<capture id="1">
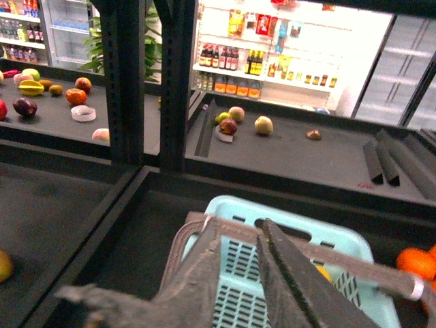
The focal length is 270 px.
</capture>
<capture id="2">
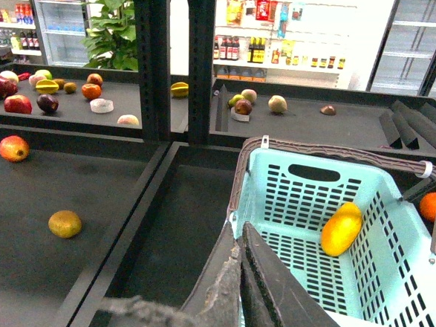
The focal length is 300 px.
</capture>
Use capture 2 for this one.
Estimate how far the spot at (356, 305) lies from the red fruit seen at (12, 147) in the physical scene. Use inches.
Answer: 38.8 in
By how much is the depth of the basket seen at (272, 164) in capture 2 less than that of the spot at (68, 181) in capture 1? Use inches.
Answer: 6.6 in
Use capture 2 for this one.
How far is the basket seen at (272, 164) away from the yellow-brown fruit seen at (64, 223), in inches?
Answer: 18.5 in
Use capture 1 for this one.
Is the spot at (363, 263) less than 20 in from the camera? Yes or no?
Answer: yes
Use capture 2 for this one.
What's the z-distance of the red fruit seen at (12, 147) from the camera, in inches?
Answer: 34.6 in
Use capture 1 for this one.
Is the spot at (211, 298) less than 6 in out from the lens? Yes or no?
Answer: yes
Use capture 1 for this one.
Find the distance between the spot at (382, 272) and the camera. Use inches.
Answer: 11.3 in
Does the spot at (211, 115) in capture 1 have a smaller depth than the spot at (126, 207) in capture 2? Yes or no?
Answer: no
